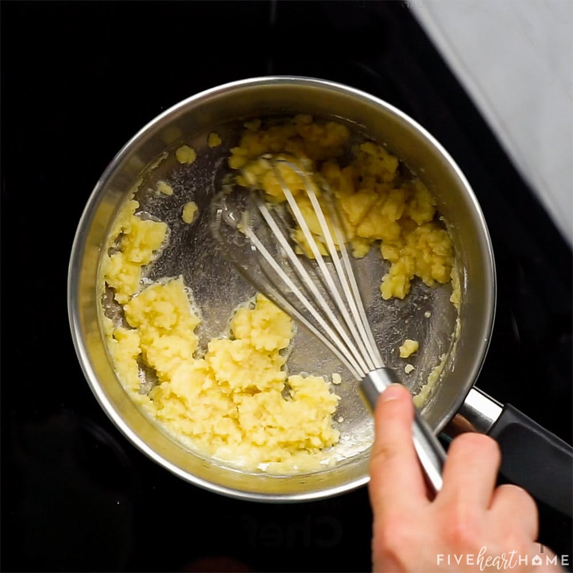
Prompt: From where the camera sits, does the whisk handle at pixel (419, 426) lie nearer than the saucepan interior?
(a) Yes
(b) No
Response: (a)

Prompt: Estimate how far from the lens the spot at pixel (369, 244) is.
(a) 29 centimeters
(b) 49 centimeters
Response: (b)

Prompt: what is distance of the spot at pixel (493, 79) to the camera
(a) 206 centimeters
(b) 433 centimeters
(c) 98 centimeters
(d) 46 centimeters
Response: (d)

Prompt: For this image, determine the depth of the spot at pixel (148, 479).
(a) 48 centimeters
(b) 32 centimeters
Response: (a)

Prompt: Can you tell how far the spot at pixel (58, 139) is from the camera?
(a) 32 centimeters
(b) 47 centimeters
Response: (b)

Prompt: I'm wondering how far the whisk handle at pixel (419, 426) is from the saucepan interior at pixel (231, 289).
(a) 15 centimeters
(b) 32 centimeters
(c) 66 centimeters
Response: (a)

